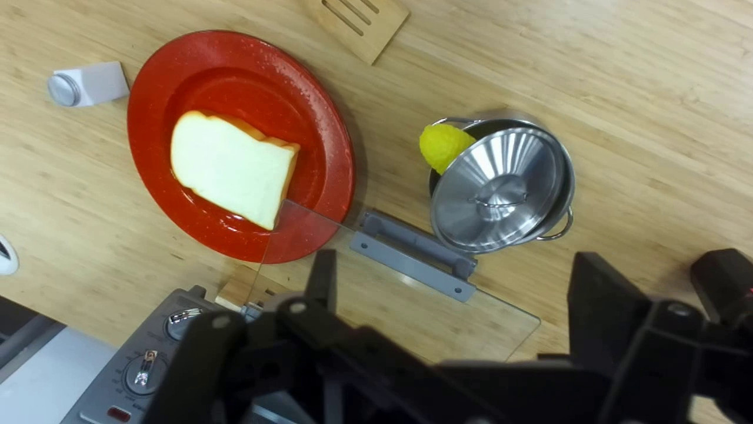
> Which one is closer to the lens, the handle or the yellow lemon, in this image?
the yellow lemon
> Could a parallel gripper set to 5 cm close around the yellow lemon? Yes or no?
yes
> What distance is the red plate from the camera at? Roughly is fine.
~44 cm
